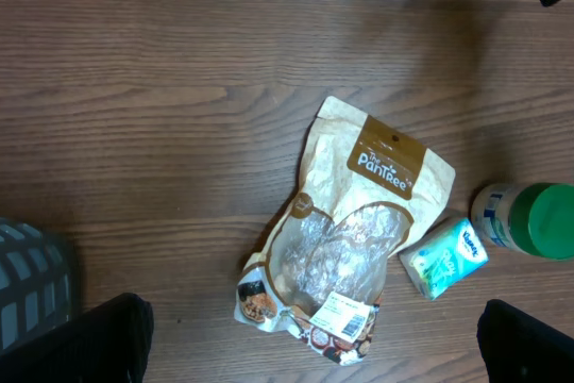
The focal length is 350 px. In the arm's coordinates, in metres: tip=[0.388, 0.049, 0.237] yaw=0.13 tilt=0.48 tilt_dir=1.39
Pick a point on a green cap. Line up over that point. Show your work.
Green cap: pixel (551, 229)
Spot straight below the gripper: (273, 228)
Gap right in the picture: about 0.229 m
Gap up in the picture: about 0.003 m
Picture right, in the arm's axes = (cos(yaw), sin(yaw)) = (cos(0.13), sin(0.13)) = (0.992, 0.130)
Picture up, in the arm's axes = (-sin(yaw), cos(yaw)) = (-0.130, 0.992)
Move = gap right * picture right + gap up * picture up = 0.229 * (0.992, 0.130) + 0.003 * (-0.130, 0.992) = (0.227, 0.033) m
Target = tip + move = (0.388, 0.049) + (0.227, 0.033) = (0.615, 0.082) m
Length of the move = sqrt(0.227^2 + 0.033^2) = 0.229 m
Lined up to begin with (within 0.02 m)? 0.229 >= 0.02, so no
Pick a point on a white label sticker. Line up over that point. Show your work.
White label sticker: pixel (340, 317)
Spot straight below the gripper: (273, 228)
Gap right in the picture: about 0.059 m
Gap up in the picture: about -0.078 m
Picture right, in the arm's axes = (cos(yaw), sin(yaw)) = (cos(0.13), sin(0.13)) = (0.992, 0.130)
Picture up, in the arm's axes = (-sin(yaw), cos(yaw)) = (-0.130, 0.992)
Move = gap right * picture right + gap up * picture up = 0.059 * (0.992, 0.130) + (-0.078) * (-0.130, 0.992) = (0.069, -0.070) m
Target = tip + move = (0.388, 0.049) + (0.069, -0.070) = (0.457, -0.021) m
Length of the move = sqrt(0.069^2 + (-0.070)^2) = 0.098 m
Lined up to begin with (within 0.02 m)? 0.098 >= 0.02, so no
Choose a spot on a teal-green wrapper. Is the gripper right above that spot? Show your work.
Teal-green wrapper: pixel (446, 254)
Spot straight below the gripper: (273, 228)
Gap right in the picture: about 0.166 m
Gap up in the picture: about -0.027 m
Picture right, in the arm's axes = (cos(yaw), sin(yaw)) = (cos(0.13), sin(0.13)) = (0.992, 0.130)
Picture up, in the arm's axes = (-sin(yaw), cos(yaw)) = (-0.130, 0.992)
Move = gap right * picture right + gap up * picture up = 0.166 * (0.992, 0.130) + (-0.027) * (-0.130, 0.992) = (0.168, -0.005) m
Target = tip + move = (0.388, 0.049) + (0.168, -0.005) = (0.556, 0.044) m
Length of the move = sqrt(0.168^2 + (-0.005)^2) = 0.168 m
Lined up (within 0.02 m)? 0.168 >= 0.02, so no
